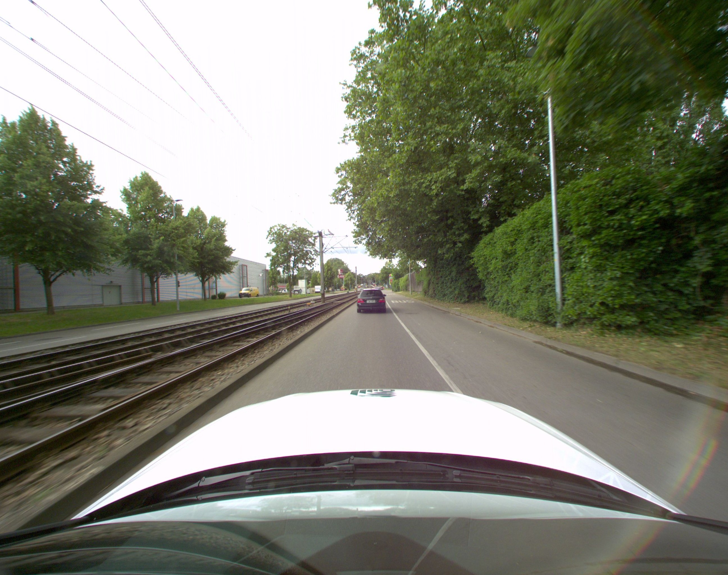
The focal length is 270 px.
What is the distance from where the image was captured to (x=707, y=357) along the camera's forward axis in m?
4.49

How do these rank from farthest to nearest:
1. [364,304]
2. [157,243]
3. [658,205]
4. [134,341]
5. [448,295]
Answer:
[157,243] → [448,295] → [364,304] → [134,341] → [658,205]

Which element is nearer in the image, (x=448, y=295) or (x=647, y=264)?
(x=647, y=264)

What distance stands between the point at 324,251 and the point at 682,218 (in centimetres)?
2652

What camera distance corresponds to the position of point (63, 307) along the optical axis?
84.2 ft

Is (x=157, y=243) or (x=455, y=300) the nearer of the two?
(x=455, y=300)

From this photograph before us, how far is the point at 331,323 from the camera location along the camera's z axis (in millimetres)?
11771

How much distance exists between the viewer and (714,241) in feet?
18.0

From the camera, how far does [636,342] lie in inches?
226

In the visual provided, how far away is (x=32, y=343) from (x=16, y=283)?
19.0 metres

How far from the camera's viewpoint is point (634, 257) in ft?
20.7

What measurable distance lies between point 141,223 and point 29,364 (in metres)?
25.6

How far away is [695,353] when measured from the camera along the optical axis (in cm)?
473

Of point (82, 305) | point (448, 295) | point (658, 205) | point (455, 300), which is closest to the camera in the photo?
point (658, 205)

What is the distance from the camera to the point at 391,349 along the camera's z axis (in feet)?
21.7

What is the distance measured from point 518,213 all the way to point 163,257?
30020mm

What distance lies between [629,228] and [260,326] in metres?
11.8

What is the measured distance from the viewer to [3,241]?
1701 cm

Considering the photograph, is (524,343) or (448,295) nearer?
(524,343)

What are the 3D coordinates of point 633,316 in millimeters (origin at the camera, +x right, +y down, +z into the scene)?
(6322, 730, 6511)

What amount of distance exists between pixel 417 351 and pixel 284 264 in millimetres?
48936

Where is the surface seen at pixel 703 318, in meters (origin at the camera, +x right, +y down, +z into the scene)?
(7.47, 0.72, 6.08)

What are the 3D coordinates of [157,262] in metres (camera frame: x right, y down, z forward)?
(-19.36, -2.13, 24.96)
